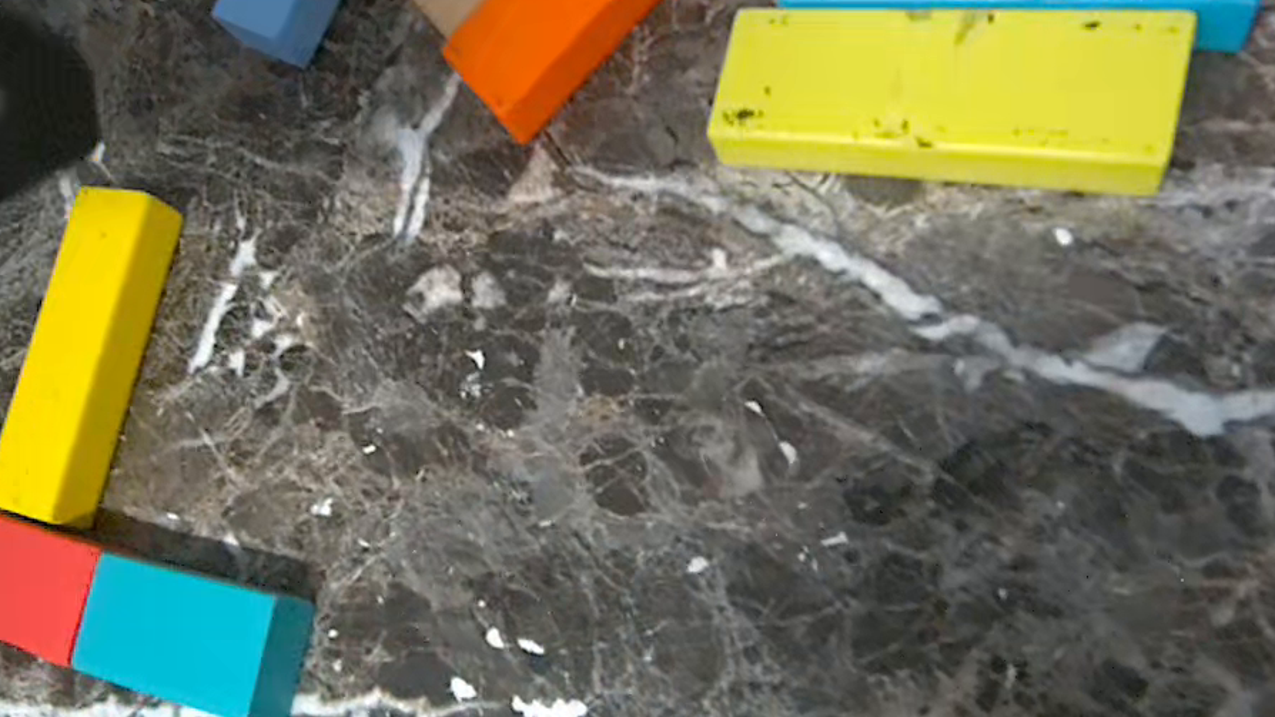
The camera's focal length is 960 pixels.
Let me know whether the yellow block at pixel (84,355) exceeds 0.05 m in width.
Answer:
no
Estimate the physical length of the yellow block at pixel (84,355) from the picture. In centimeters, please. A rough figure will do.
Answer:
around 9 cm
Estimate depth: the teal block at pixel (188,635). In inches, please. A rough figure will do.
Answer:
Estimated at 9 in.
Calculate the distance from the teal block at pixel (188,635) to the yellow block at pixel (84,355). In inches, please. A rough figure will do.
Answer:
About 3 in.
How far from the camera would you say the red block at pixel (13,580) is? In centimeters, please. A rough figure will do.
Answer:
Roughly 26 cm from the viewpoint.
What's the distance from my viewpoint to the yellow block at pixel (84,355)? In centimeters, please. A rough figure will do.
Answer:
27 cm from the camera.
